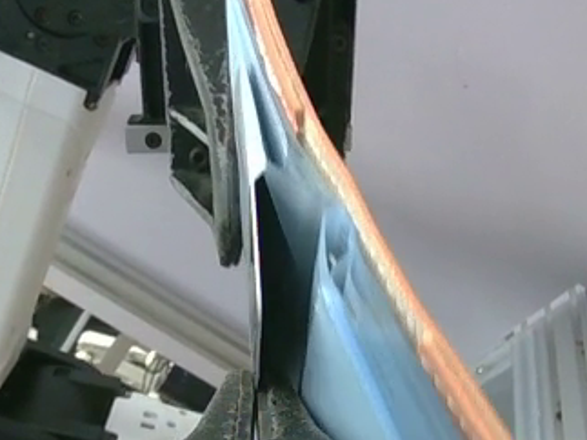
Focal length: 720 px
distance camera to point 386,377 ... 9.6 cm
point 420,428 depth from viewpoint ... 9.0 cm
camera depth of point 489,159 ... 60.7 cm
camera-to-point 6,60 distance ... 31.5 cm
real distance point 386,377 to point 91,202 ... 65.1 cm
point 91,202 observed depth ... 70.9 cm
